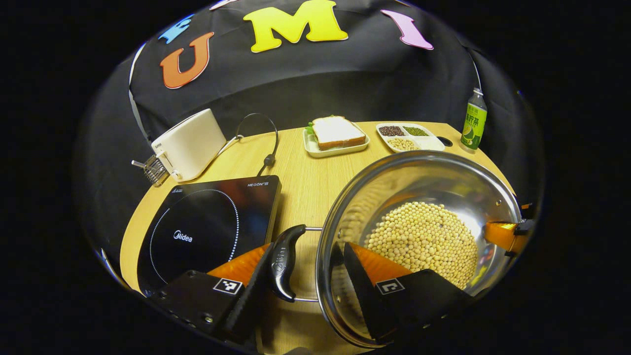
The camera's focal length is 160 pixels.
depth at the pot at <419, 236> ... 142mm
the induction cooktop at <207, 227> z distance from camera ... 156mm
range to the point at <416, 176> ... 172mm
